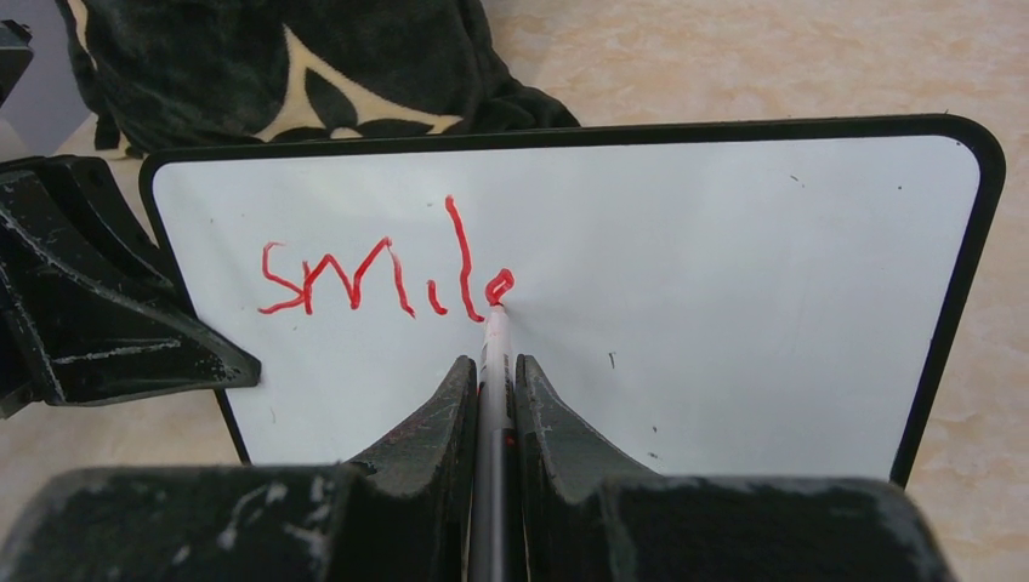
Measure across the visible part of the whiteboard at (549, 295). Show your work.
Actual size: about 29.1 cm
Edge pixels: (186, 288), (960, 303)
Size in pixels = sqrt((960 - 186)^2 + (303 - 288)^2) = 774 px
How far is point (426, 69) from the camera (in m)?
0.40
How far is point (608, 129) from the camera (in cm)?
16.3
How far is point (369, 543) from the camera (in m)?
0.04
